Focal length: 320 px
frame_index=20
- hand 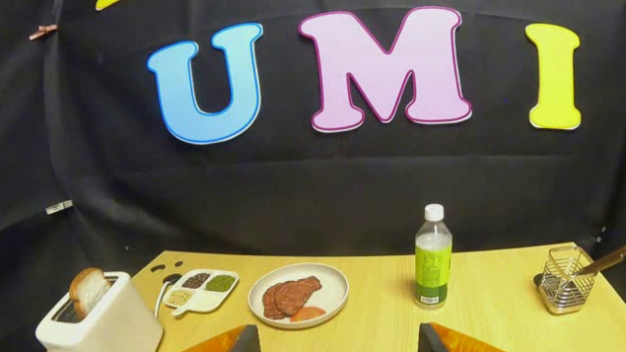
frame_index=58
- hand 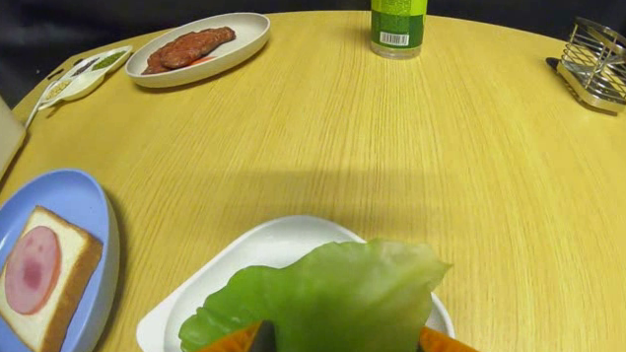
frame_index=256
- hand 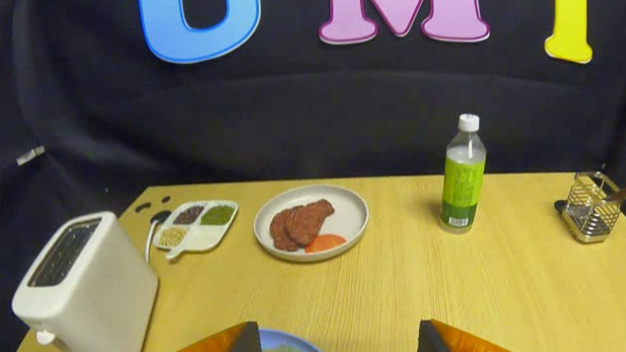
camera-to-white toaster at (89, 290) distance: 29 centimetres
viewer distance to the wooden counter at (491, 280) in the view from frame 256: 38 centimetres
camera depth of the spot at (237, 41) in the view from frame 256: 62 centimetres
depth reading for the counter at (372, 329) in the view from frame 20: 47 centimetres
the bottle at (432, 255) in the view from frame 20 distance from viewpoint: 45 centimetres
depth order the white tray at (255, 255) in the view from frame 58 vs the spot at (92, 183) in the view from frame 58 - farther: the spot at (92, 183) in the view from frame 58
